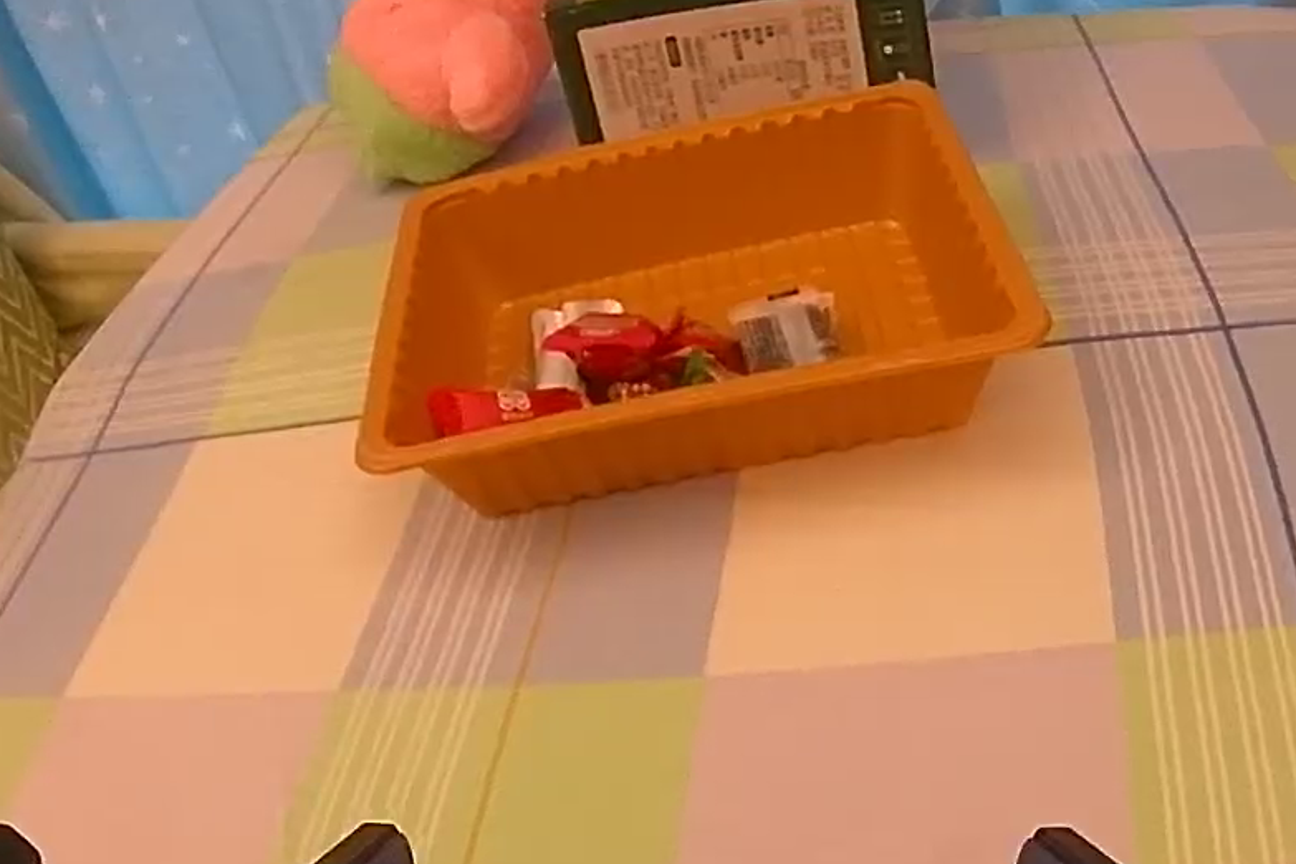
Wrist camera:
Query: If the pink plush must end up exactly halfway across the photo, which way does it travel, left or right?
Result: right
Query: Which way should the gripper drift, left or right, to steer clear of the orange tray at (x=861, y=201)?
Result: left
